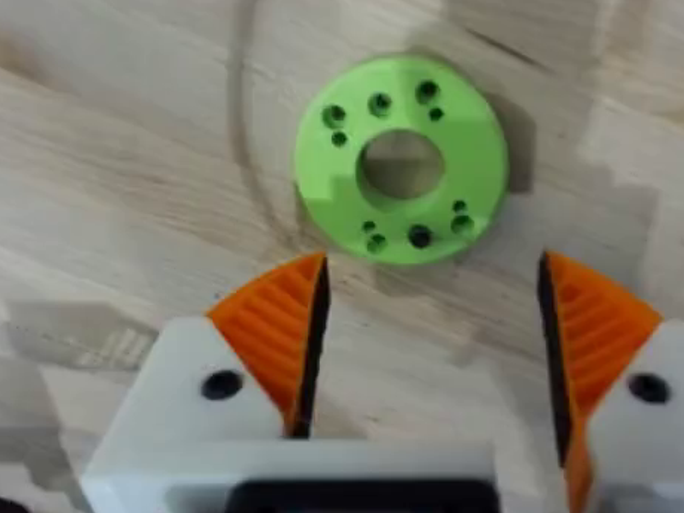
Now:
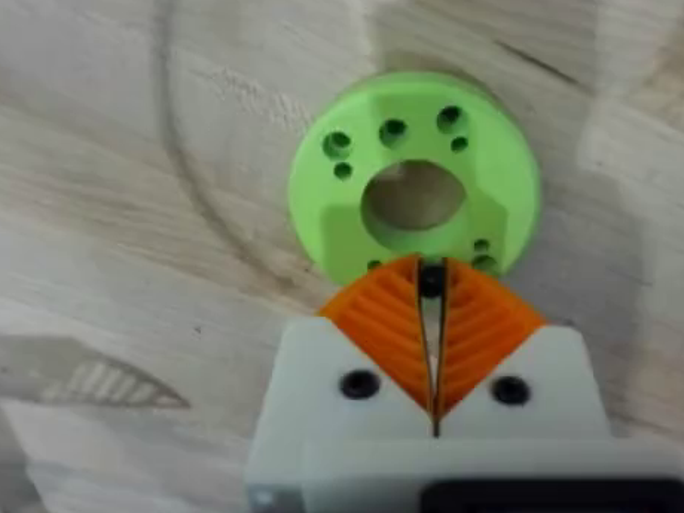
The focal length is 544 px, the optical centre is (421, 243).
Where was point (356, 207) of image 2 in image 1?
[351, 171]
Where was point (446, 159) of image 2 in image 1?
[426, 128]
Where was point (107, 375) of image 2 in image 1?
[137, 341]
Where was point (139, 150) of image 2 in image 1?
[170, 130]
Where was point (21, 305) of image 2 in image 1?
[64, 273]
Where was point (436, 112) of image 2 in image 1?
[414, 85]
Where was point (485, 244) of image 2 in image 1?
[462, 205]
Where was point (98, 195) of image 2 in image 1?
[135, 170]
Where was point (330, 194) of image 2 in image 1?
[329, 159]
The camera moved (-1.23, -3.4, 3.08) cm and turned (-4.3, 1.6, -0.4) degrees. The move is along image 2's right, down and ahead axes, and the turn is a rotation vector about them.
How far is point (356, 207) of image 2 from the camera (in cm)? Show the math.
Same point in image 1: (351, 171)
Lens distortion: small
Without the rotation = (351, 171) rotated by (4.3, -1.6, 0.4) degrees = (335, 128)
Parallax in y = 128 - 207 = -79 px
Pixels from centre = 128 - 243 = -115 px
Depth = (focal length * move down - pixels from centre * move ahead) / parallax = (544 * (-3.4) - (-115) * 3.08) / (-79) = (-1849.6 - (-354.2)) / (-79) = -1495.4 / (-79) = 18.9 cm
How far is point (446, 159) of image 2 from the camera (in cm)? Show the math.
Same point in image 1: (426, 128)
Lens distortion: small
Without the rotation = (426, 128) rotated by (4.3, -1.6, 0.4) degrees = (412, 85)
Parallax in y = 85 - 159 = -74 px
Pixels from centre = 85 - 243 = -158 px
Depth = (focal length * move down - pixels from centre * move ahead) / parallax = (544 * (-3.4) - (-158) * 3.08) / (-74) = (-1849.6 - (-486.64)) / (-74) = -1362.96 / (-74) = 18.4 cm
